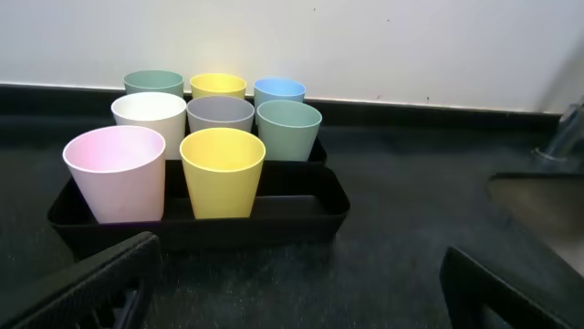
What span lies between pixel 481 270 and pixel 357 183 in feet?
1.03

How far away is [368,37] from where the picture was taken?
45.7 cm

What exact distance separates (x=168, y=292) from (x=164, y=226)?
0.173 ft

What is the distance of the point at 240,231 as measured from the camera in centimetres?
26.8

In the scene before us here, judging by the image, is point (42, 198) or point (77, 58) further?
point (77, 58)

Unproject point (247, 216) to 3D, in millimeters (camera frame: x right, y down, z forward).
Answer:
(-36, 48, 281)

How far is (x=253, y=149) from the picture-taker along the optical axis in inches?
10.82

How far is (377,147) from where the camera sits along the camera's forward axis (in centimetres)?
48.3

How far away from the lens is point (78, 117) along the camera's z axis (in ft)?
1.46

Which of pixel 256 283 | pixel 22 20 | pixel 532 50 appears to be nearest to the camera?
pixel 256 283

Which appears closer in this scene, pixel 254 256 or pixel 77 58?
pixel 254 256

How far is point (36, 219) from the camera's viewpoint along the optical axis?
10.95 inches

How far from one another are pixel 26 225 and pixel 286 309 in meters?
0.25

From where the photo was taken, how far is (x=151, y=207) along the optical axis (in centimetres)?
26.7

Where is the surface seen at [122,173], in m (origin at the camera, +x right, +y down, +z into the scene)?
(-0.122, 0.006, 0.221)

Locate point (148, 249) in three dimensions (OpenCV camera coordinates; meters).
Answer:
(-0.042, 0.025, 0.089)

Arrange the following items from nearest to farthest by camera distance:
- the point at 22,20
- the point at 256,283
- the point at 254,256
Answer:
the point at 256,283
the point at 254,256
the point at 22,20

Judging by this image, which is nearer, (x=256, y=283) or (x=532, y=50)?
(x=256, y=283)

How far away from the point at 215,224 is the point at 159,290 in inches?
2.63

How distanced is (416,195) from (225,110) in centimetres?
26.8

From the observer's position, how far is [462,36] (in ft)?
1.59

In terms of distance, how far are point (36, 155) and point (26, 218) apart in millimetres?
119

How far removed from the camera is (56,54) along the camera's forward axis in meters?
0.41
